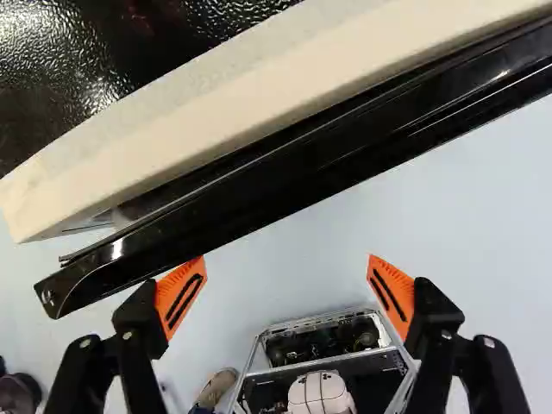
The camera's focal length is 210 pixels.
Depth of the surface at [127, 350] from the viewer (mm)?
About 98 millimeters.
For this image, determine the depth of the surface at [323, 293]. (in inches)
37.8 inches from the camera.
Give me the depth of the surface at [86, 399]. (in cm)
Around 8.5 centimeters.
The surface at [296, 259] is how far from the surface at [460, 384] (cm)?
About 93.9 centimeters, straight-line.
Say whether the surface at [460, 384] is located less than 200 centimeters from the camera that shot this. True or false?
True
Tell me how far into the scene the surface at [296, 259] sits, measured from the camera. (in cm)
Around 95.4 centimeters.
